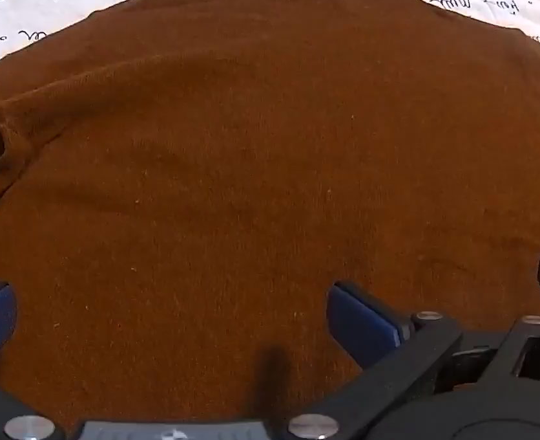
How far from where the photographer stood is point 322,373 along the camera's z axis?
0.594ft

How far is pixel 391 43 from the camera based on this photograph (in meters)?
0.34

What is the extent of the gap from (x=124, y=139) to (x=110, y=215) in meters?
0.06

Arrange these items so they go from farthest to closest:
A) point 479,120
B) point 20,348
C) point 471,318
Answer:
point 479,120, point 471,318, point 20,348

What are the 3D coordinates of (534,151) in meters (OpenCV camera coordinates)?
(0.170, -0.038, 0.272)

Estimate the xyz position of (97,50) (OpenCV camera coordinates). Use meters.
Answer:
(-0.116, -0.115, 0.301)

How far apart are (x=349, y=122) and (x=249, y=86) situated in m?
0.06

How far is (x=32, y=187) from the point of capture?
0.730 feet

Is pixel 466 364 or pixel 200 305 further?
pixel 200 305

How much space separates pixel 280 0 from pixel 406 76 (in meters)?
0.13

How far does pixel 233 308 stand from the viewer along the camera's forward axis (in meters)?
0.20

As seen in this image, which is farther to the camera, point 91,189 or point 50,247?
point 91,189

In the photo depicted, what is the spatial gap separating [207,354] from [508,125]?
0.24 m

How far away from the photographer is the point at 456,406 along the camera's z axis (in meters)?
0.07

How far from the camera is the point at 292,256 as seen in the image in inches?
8.46

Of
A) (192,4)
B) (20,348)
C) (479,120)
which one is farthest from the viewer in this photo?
(192,4)

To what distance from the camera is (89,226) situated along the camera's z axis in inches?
8.39

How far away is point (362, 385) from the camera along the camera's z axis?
0.256 ft

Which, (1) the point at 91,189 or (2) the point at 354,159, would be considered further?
(2) the point at 354,159

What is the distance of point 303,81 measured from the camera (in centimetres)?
29.0

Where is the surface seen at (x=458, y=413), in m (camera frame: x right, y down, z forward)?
(0.031, 0.030, 0.068)

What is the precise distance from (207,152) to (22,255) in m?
0.11

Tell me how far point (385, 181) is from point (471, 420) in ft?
0.62
